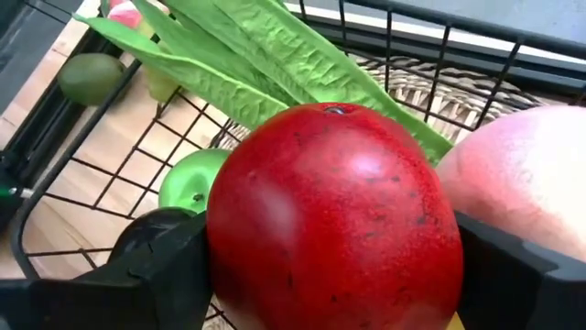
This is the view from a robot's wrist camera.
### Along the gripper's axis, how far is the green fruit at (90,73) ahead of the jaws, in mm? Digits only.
268

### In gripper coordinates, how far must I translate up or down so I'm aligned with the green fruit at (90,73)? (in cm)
up by 3.5

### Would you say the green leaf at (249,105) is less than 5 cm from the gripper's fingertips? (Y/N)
N

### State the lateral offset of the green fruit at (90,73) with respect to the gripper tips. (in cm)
left by 25.9

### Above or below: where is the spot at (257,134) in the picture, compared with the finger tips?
above

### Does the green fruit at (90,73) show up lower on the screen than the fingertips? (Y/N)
N

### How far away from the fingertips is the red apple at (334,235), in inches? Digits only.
1.7

